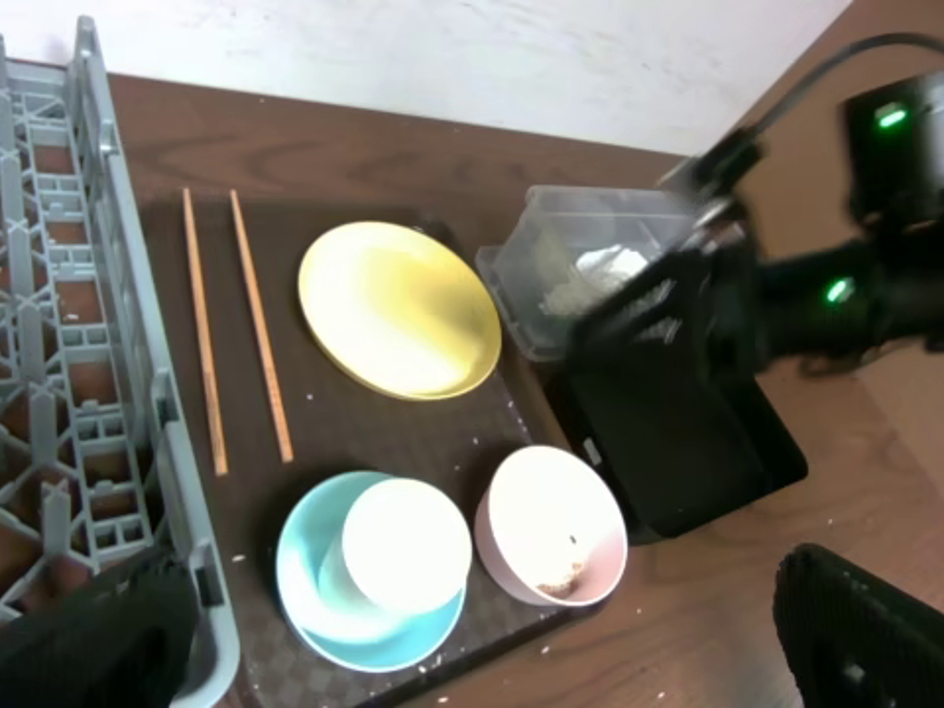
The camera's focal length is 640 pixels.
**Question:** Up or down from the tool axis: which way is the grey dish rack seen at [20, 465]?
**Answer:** Down

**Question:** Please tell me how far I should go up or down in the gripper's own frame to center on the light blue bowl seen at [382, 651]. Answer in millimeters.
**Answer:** Down 257 mm

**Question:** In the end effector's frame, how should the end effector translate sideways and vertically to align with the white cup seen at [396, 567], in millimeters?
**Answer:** Left 43 mm, down 182 mm

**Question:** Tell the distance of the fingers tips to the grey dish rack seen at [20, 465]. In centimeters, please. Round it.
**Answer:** 36 cm

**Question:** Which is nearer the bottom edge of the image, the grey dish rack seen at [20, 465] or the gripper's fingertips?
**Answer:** The gripper's fingertips

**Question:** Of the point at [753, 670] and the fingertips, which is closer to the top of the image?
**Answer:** The fingertips

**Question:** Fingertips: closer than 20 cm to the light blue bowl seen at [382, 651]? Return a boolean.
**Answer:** False

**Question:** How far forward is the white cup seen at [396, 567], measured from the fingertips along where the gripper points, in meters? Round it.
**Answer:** 0.19 m

